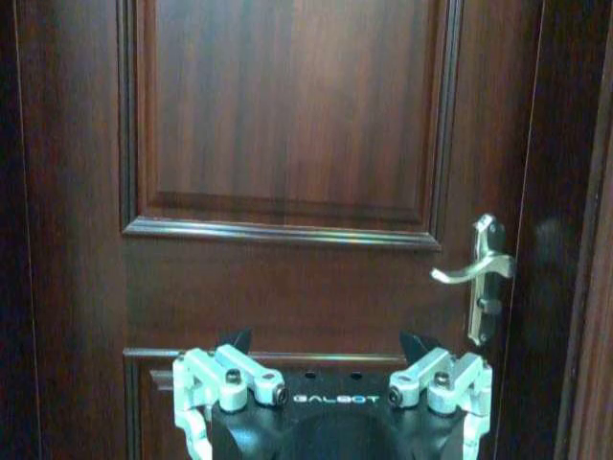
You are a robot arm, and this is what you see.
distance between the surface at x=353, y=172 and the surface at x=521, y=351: 0.295 m
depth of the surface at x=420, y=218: 0.421 m
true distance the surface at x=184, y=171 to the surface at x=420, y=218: 0.308 m
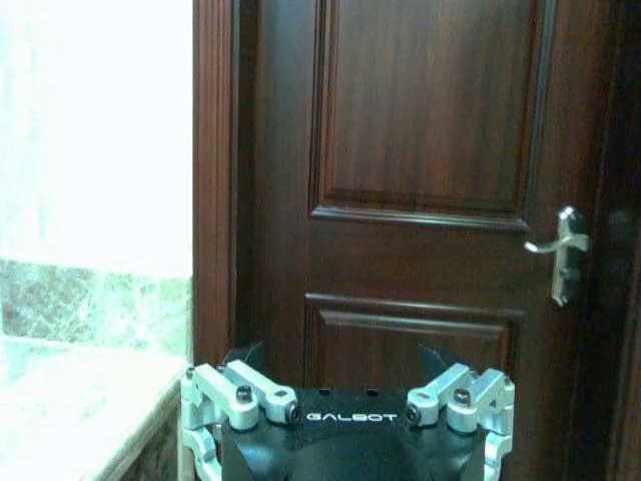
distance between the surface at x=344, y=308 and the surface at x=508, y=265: 0.315 m
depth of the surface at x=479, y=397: 0.137 m
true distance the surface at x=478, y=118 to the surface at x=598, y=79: 0.208 m
